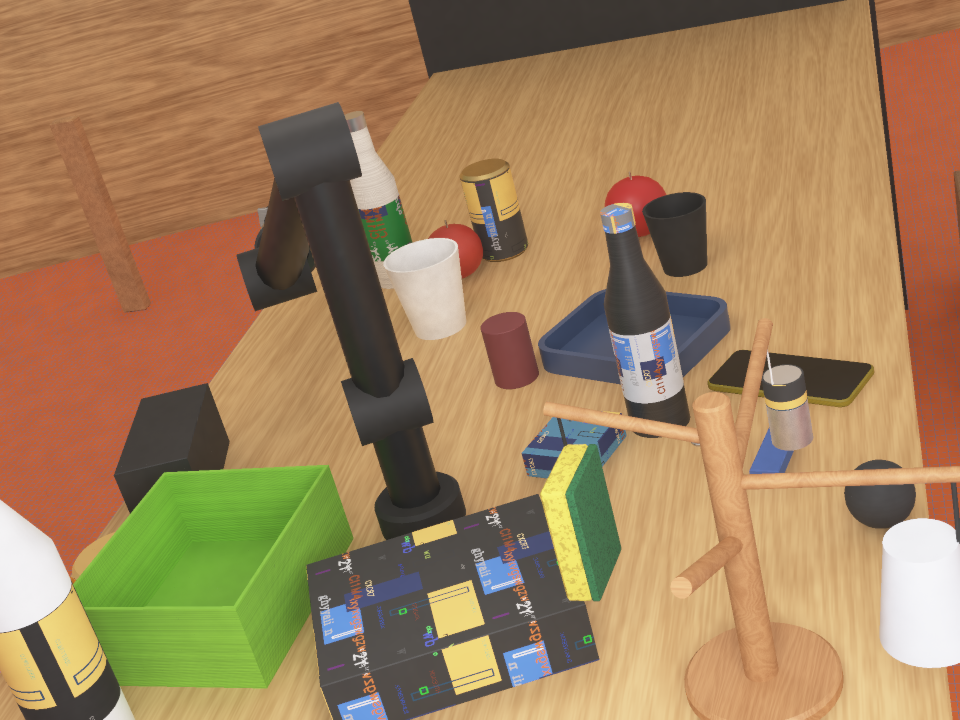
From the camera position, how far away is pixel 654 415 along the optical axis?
1348mm

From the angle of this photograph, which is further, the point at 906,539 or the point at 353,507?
the point at 353,507

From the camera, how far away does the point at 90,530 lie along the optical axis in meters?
2.766

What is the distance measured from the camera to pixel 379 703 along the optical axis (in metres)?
1.073

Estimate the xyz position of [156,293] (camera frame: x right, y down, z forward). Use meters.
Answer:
(-0.888, -0.183, 3.828)

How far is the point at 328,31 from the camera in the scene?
13.165 ft

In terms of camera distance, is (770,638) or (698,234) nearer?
(770,638)

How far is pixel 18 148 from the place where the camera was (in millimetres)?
4081

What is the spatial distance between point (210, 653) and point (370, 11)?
3.100m

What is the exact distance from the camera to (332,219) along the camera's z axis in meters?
1.143

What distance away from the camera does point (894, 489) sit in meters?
1.121

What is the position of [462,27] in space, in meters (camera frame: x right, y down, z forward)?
(-0.033, -0.635, 2.662)

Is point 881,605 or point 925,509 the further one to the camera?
point 925,509

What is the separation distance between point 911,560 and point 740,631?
0.481 ft

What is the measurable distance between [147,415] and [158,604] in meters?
0.259

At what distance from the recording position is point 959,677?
1.863m

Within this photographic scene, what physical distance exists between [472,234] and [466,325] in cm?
15.6
